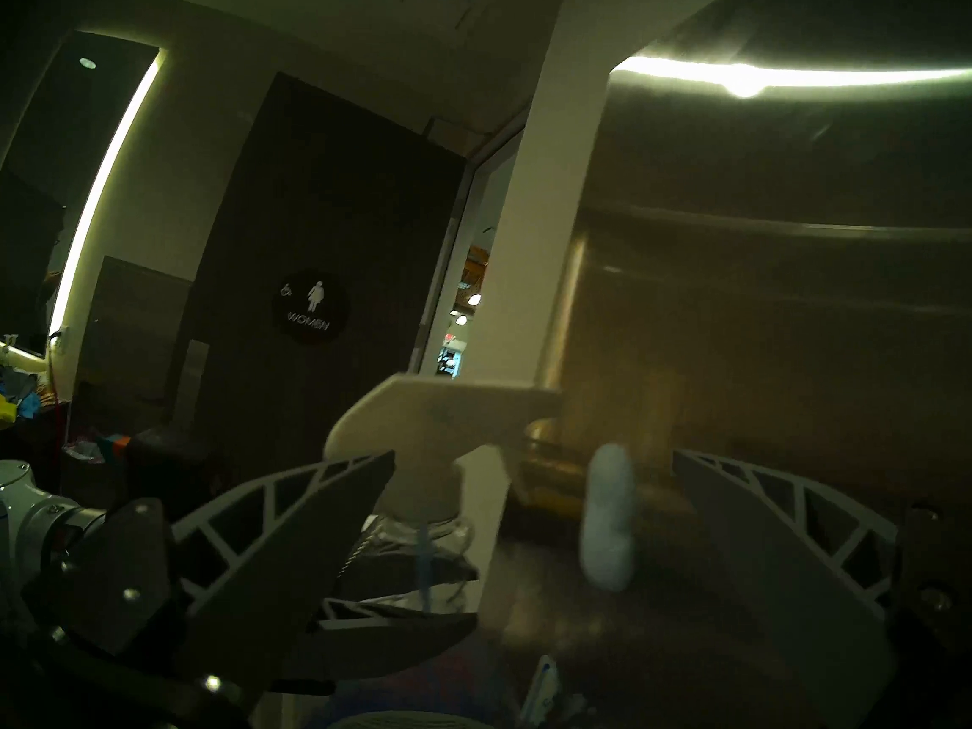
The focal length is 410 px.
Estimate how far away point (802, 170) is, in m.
0.154
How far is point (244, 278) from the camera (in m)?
1.477
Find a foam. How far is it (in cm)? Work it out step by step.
Location: (609, 521)
Opposite edges: (605, 590), (611, 443)
Apparent span = sqrt((611 - 605)^2 + (590 - 443)^2) = 147 px
Actual span ≈ 7.0 cm
Distance = focal length * actual span / apparent span = 410 * 7.0 / 147 = 19.5 cm
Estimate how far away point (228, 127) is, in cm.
153.9
